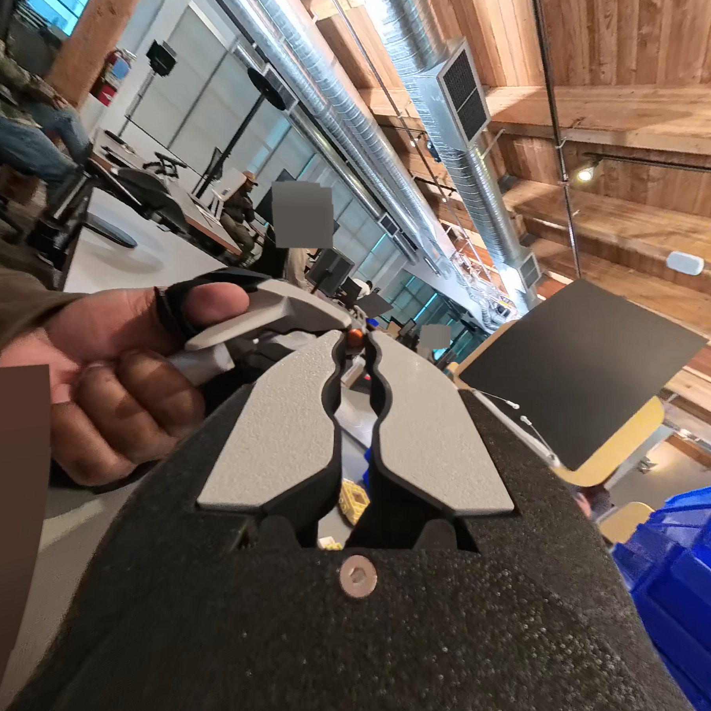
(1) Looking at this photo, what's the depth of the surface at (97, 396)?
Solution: Roughly 14.4 cm.
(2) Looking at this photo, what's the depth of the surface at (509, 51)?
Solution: Roughly 278.8 cm.
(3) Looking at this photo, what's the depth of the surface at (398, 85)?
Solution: Roughly 412.7 cm.
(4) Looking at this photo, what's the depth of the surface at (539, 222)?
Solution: Roughly 456.5 cm.
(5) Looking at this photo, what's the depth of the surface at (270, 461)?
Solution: Roughly 7.2 cm.
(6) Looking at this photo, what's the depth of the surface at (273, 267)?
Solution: Roughly 247.2 cm.
